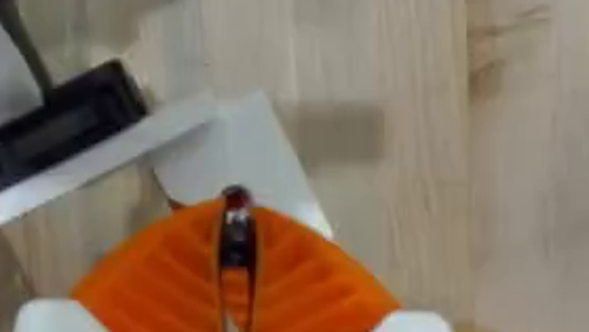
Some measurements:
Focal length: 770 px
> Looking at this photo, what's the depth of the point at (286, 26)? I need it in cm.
Estimated at 41.4 centimeters.
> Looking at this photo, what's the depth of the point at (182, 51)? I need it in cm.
Estimated at 40.6 centimeters.
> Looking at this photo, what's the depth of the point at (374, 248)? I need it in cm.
Estimated at 42.9 centimeters.
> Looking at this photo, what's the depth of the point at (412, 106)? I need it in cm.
Estimated at 42.7 centimeters.
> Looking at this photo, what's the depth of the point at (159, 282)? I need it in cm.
Estimated at 16.6 centimeters.
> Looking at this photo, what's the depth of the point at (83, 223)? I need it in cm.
Estimated at 40.3 centimeters.
